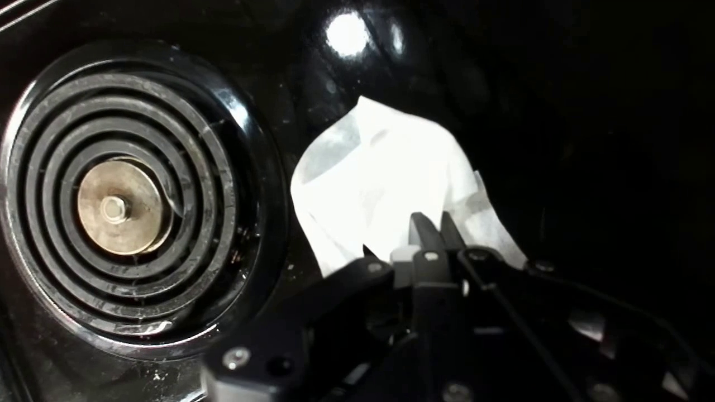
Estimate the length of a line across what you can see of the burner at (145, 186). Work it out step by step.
Real size ≈ 18.3 cm
Edges: (145, 43), (145, 357)
Apparent size = 357 - 43 = 314 px
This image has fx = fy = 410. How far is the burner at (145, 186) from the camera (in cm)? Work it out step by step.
Depth = focal length · real size / apparent size = 410 · 18.3 / 314 = 23.9 cm
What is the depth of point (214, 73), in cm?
21.9
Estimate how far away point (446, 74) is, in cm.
20.0
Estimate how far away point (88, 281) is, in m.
0.24
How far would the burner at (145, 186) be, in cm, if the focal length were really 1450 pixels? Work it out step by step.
Depth = focal length · real size / apparent size = 1450 · 18.3 / 314 = 84.5 cm
